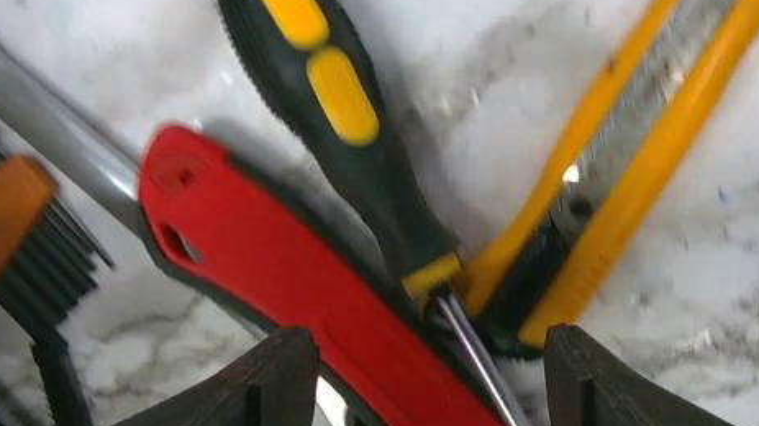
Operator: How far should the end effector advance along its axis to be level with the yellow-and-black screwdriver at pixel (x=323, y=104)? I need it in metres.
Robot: Approx. 0.051 m.
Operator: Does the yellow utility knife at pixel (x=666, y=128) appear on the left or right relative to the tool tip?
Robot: Right.
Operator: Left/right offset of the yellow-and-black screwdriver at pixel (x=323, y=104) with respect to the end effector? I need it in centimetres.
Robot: Should be 2.7 cm to the left.
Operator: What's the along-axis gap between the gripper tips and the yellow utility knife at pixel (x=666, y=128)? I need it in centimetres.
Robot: 4.4 cm ahead.
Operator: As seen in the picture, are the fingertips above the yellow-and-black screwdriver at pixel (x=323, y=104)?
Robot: No.
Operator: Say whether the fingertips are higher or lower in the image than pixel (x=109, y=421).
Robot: The fingertips are higher in the image.
